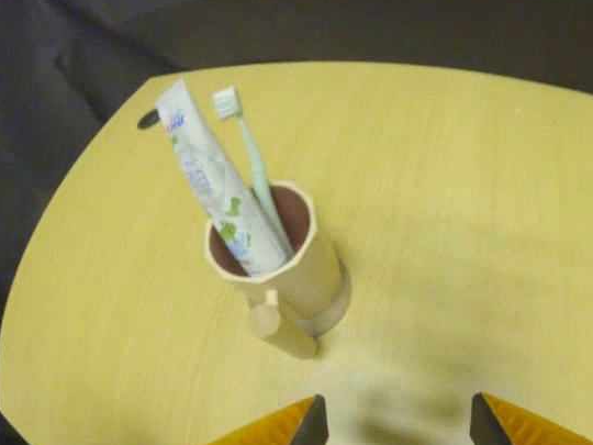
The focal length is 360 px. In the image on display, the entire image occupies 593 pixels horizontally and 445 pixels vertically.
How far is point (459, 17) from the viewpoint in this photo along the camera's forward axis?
33.3 cm

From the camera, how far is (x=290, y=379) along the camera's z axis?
0.266 m

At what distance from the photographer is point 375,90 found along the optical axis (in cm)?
43.0

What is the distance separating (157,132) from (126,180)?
3.91 inches

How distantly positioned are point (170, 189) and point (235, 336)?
0.226 m

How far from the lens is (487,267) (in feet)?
0.875

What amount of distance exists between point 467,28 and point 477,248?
323 mm

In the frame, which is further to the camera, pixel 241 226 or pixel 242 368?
pixel 242 368

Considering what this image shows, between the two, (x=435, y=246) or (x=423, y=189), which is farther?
(x=423, y=189)

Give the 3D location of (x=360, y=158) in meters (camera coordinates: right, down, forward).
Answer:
(0.066, -0.078, 0.368)

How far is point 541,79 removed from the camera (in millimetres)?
366

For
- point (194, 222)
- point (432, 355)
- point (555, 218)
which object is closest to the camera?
point (432, 355)

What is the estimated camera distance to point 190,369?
0.970 feet

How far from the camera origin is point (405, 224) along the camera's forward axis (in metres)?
0.311

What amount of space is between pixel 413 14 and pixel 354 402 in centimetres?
48.7

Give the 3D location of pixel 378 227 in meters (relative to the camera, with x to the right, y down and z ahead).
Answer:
(0.075, 0.006, 0.317)

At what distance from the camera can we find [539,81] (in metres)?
0.372

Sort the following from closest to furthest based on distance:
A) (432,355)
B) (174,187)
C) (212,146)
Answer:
(212,146)
(432,355)
(174,187)

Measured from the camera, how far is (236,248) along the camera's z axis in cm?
22.1

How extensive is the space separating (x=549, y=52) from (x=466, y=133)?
0.620 ft

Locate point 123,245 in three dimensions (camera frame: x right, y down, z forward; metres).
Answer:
(-0.220, 0.026, 0.399)

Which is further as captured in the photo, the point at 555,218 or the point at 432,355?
the point at 555,218

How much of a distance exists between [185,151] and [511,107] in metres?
0.384
